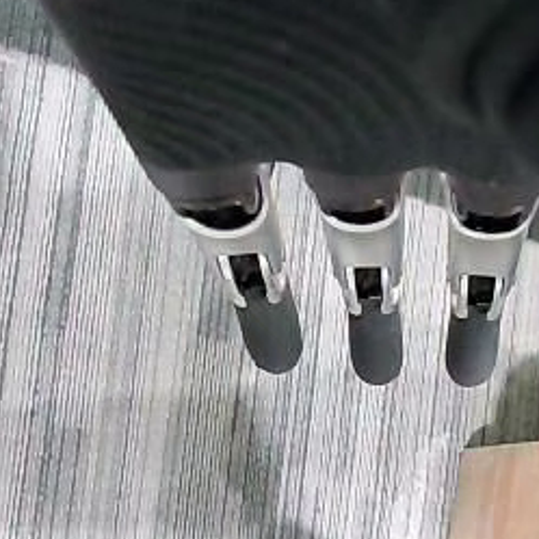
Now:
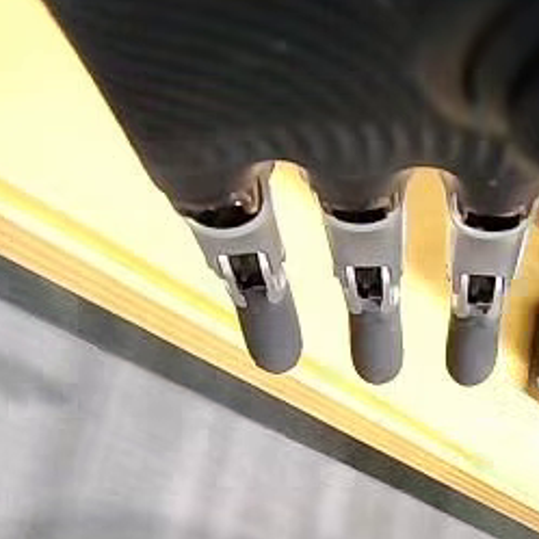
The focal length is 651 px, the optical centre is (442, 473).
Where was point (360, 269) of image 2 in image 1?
on the gripper
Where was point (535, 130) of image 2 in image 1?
on the gripper
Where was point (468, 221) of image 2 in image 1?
on the gripper
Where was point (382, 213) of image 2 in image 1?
on the gripper
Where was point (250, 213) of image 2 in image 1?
on the gripper
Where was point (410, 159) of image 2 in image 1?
on the gripper
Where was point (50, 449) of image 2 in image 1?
hidden
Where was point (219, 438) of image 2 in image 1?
hidden
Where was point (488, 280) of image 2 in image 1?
on the gripper
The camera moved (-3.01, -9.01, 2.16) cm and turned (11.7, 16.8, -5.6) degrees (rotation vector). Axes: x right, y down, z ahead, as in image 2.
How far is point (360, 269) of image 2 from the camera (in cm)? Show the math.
Same point in image 1: it moves with the camera, so can't triangulate
Depth ~ 15.3 cm
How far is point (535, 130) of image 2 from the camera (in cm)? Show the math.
Same point in image 1: it moves with the camera, so can't triangulate
Depth ~ 6.3 cm
